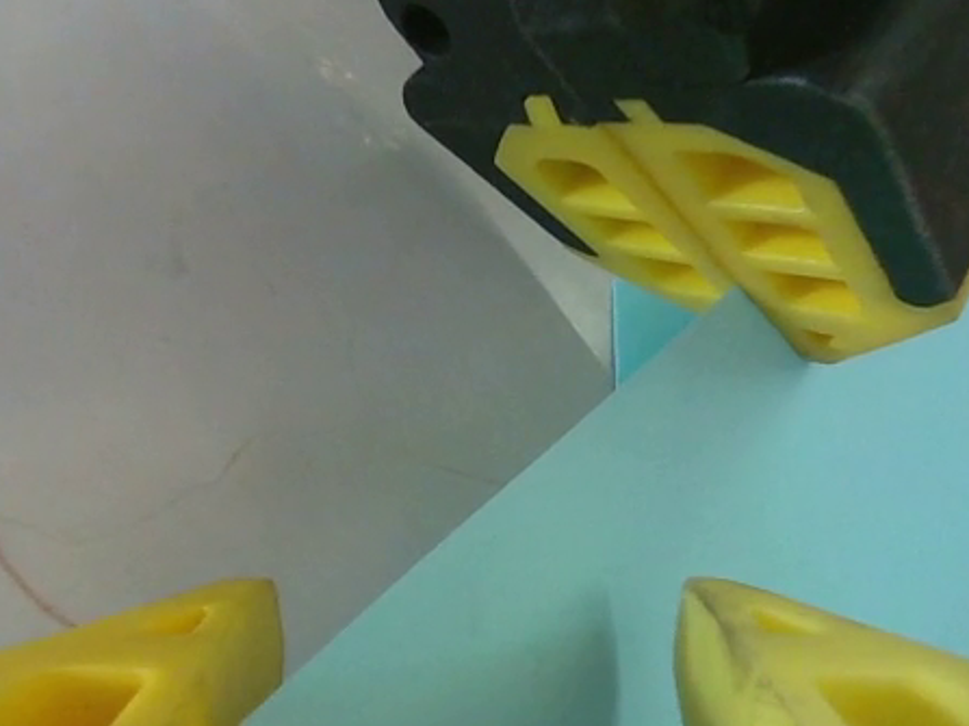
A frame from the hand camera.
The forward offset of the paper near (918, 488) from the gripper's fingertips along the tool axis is 0.047m.
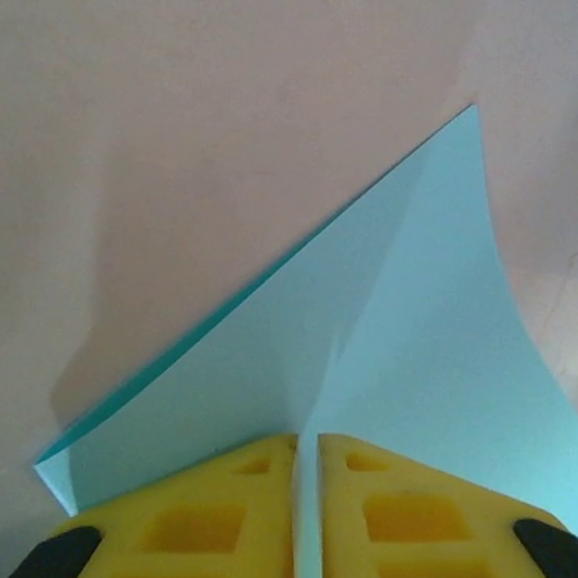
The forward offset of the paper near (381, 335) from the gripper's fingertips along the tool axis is 0.021m.
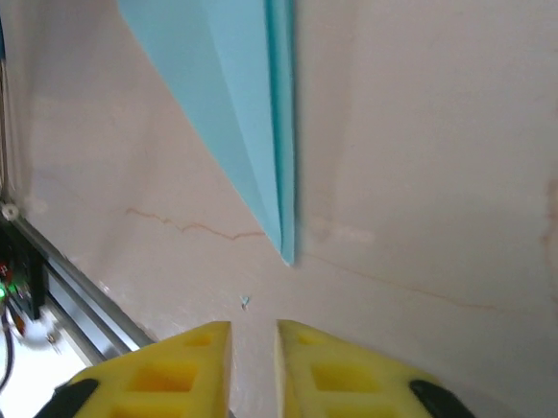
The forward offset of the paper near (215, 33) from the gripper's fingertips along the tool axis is 0.070m.
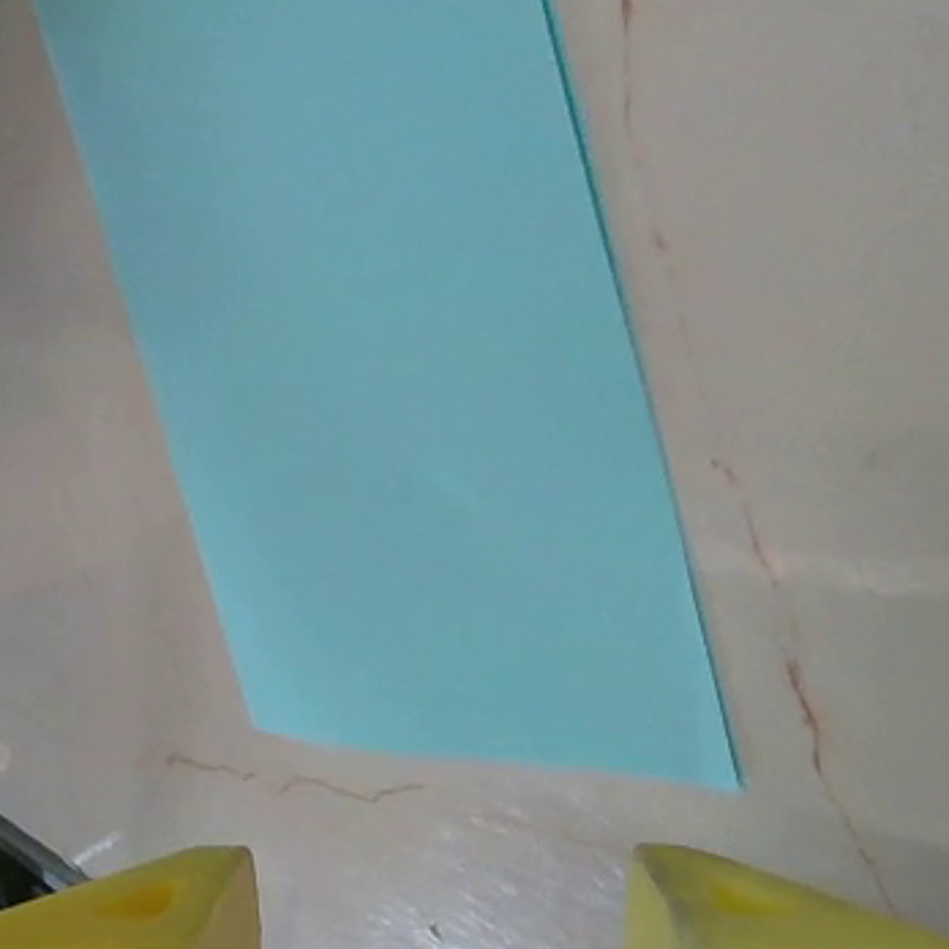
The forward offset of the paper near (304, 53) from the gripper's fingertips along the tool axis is 0.080m.
